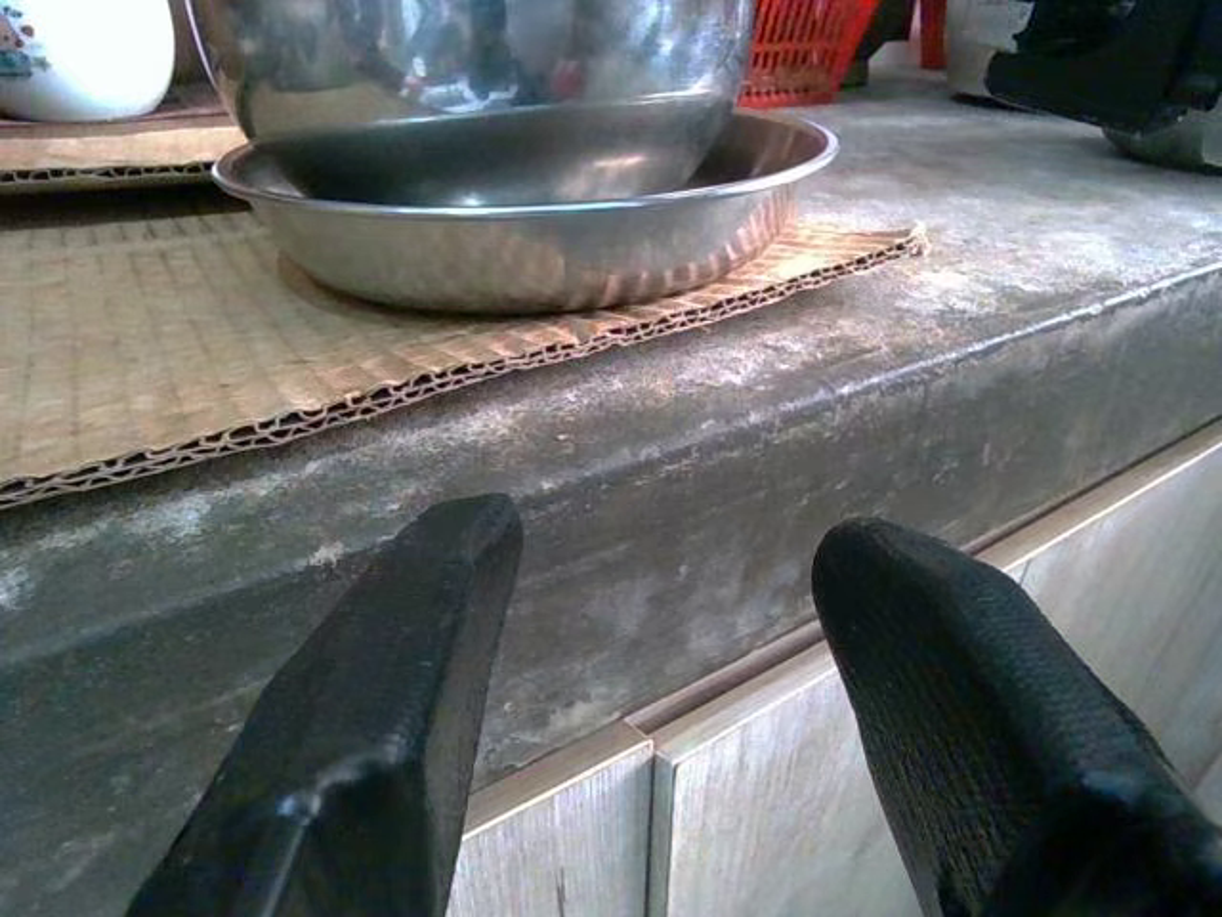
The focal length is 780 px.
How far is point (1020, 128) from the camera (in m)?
0.484
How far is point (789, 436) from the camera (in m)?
0.168
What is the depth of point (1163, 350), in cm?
25.6
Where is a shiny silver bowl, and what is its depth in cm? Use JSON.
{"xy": [604, 253], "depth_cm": 16.5}
